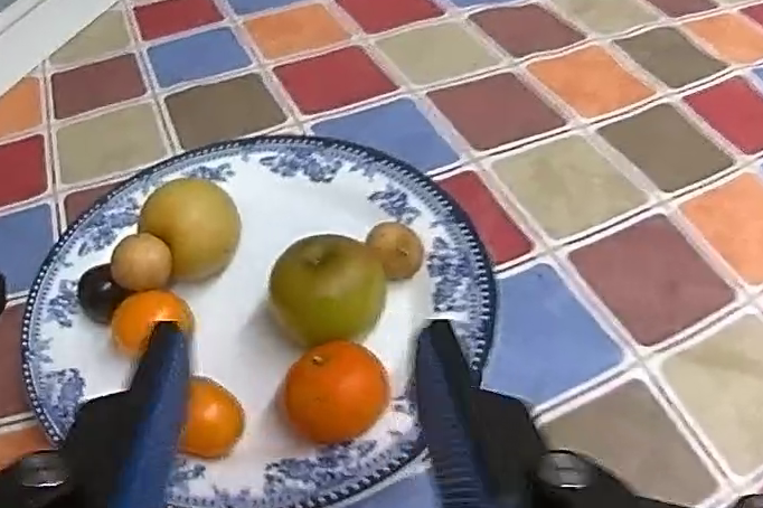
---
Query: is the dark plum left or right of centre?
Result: left
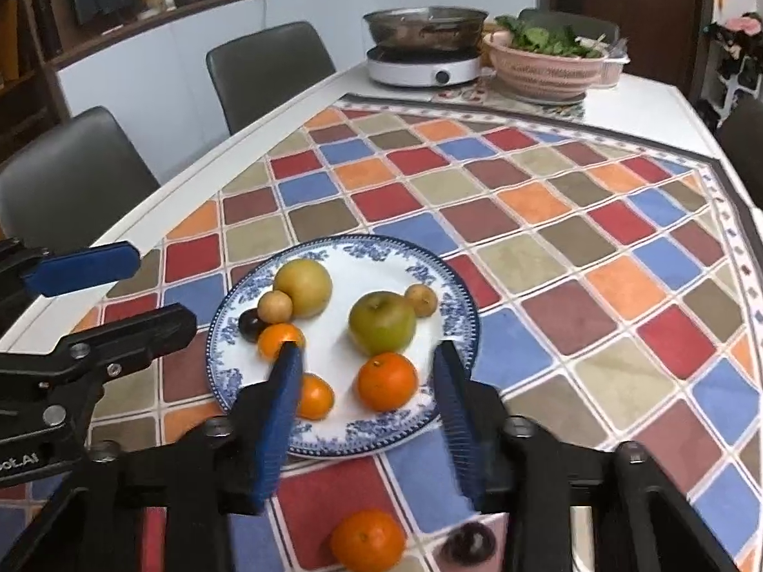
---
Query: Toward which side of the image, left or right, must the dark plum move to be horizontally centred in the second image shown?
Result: right
